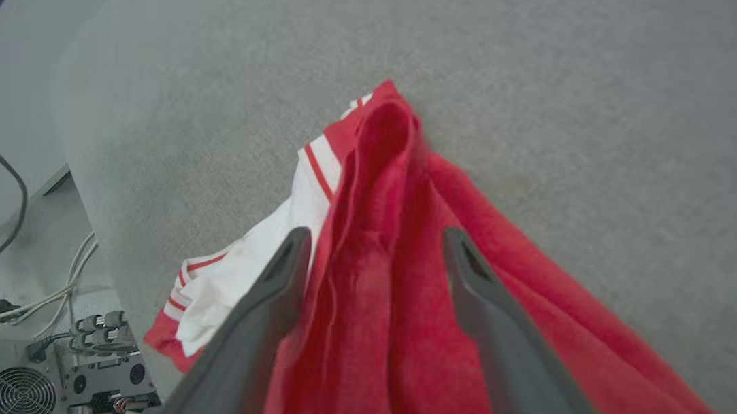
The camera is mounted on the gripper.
Say whether the spot at (430, 12) sits closer to the lens than the spot at (407, 196) does. Return a boolean.
Answer:
false
Say whether the garment near (484, 209) sits closer to the lens than the spot at (476, 115) does. Return a boolean.
Answer:
true
Say whether the spot at (531, 254) sits closer to the lens than the spot at (267, 217) does. Return a boolean.
Answer:
true
